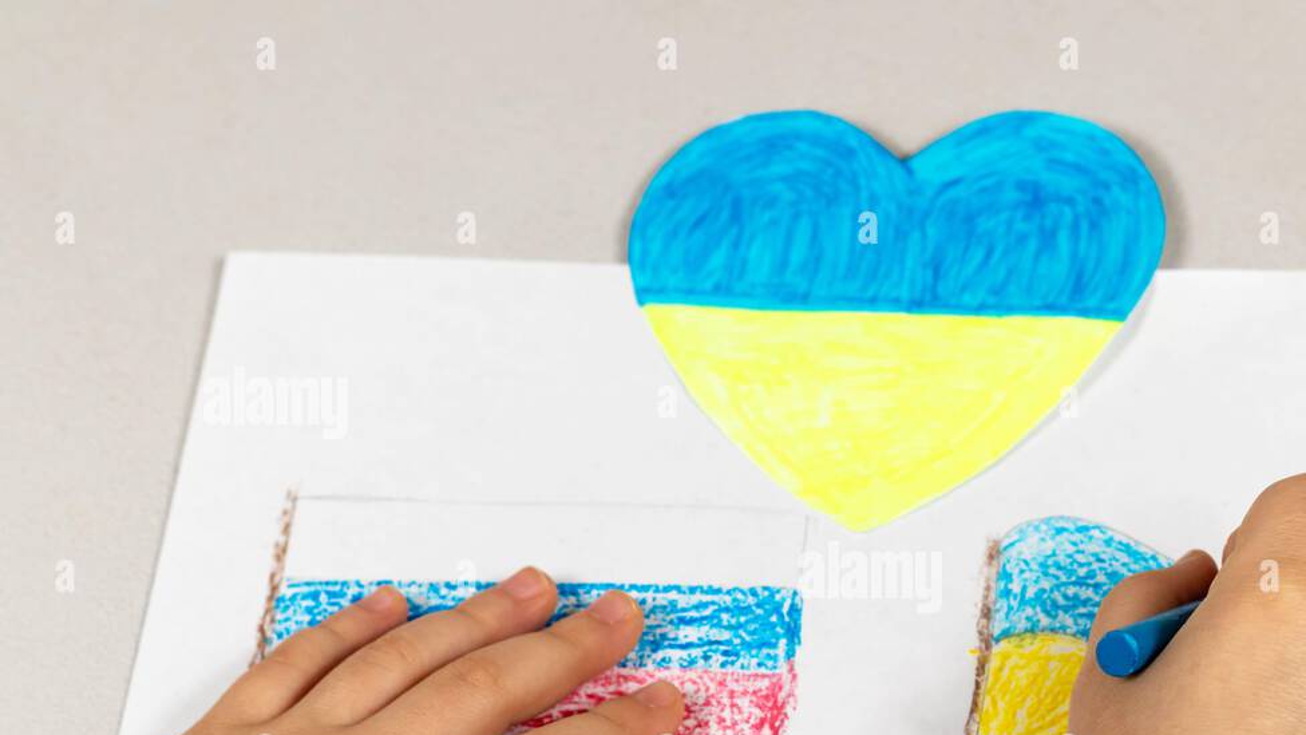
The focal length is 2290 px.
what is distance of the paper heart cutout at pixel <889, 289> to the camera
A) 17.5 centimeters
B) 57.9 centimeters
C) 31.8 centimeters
B
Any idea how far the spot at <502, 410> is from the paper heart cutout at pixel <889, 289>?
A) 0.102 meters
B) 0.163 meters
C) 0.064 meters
A
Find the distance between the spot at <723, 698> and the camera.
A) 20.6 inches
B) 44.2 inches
A
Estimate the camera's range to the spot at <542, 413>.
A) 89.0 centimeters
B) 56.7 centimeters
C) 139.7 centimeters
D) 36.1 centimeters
B
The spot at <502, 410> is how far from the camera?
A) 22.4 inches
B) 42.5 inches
A
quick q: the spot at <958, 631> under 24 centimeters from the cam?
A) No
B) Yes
A
